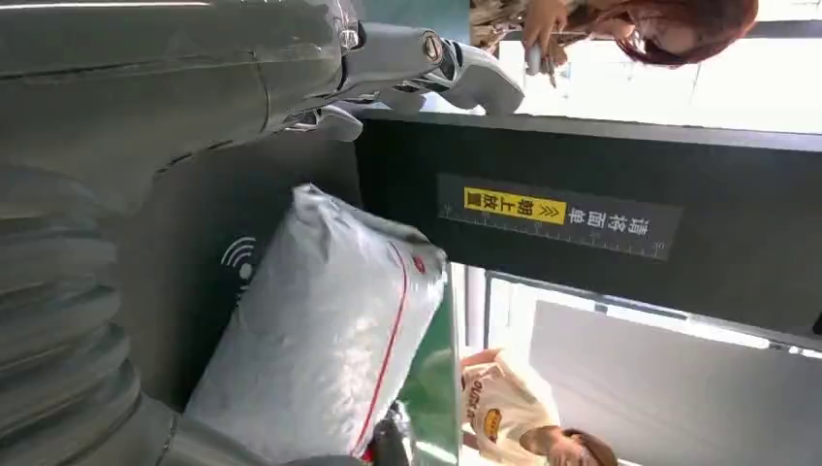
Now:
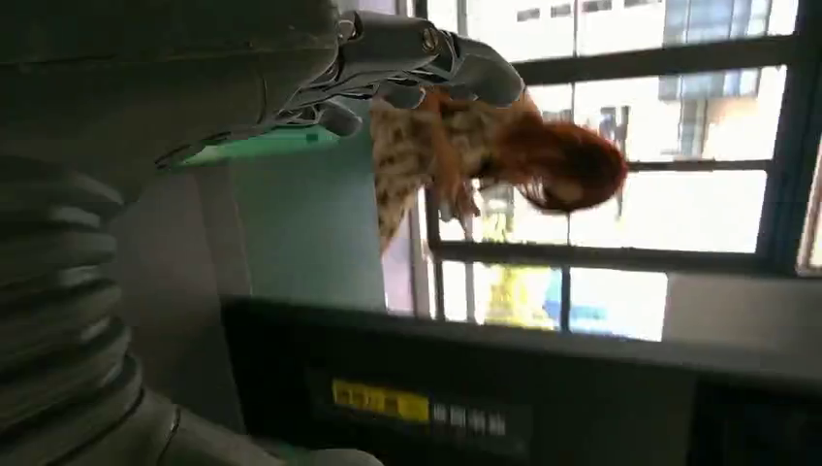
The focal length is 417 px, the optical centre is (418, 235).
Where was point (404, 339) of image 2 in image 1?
[550, 139]
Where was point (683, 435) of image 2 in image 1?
out of view
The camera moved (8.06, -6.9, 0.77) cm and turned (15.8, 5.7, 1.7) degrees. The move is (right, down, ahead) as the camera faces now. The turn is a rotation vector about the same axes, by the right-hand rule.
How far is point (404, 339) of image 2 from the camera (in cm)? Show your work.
Match in image 1: (550, 139)
Lens distortion: small
Without the rotation = (550, 139) rotated by (-15.8, -5.7, -1.7) degrees = (502, 254)
Shift in x = 502 - 404 = 98 px
Pixels from centre = 502 - 418 = 84 px
Depth = (focal length * move right - pixels from centre * move ahead) / shift = (417 * 8.06 - 84 * 0.77) / 98 = (3361.02 - 64.68) / 98 = 3296.34 / 98 = 33.6 cm
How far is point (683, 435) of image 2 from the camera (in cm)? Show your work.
Match in image 1: out of view, so can't triangulate
Depth ~ 28.1 cm
